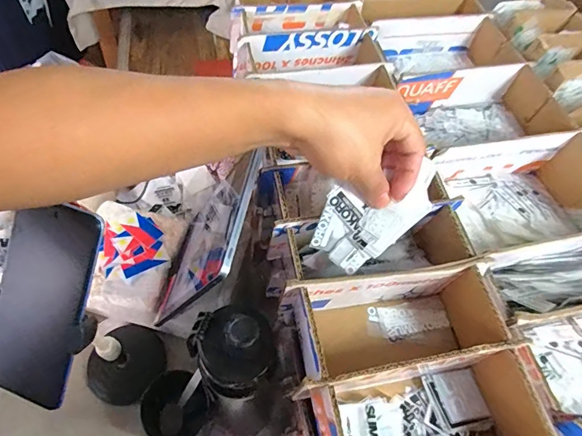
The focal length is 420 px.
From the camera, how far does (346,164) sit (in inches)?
11.64

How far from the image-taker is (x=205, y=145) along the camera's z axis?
0.27 m

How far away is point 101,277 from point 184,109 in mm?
375

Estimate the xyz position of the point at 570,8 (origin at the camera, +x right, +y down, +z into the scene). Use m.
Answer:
(0.367, -0.278, 0.578)

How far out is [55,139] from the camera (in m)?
0.22

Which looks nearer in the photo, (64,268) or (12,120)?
(12,120)

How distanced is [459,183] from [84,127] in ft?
1.35

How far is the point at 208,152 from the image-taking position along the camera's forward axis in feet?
0.91

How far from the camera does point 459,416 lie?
361 mm

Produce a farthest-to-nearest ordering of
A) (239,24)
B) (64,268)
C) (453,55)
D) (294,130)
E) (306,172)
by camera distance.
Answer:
1. (453,55)
2. (239,24)
3. (306,172)
4. (64,268)
5. (294,130)

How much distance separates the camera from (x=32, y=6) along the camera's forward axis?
1012 mm

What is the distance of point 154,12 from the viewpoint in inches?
41.45

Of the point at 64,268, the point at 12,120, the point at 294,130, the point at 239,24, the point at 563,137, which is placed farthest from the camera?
the point at 239,24

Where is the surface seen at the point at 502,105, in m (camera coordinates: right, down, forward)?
(0.274, -0.148, 0.564)

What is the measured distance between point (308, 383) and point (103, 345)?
0.29m

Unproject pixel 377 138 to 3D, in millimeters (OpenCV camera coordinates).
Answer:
(61, -57, 300)

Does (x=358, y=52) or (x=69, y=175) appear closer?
(x=69, y=175)

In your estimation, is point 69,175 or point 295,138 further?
point 295,138

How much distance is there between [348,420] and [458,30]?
1.728ft

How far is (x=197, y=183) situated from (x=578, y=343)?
58.1cm

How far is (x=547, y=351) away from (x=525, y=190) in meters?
0.19

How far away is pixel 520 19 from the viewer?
58.2cm

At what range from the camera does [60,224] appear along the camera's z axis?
34.1 cm
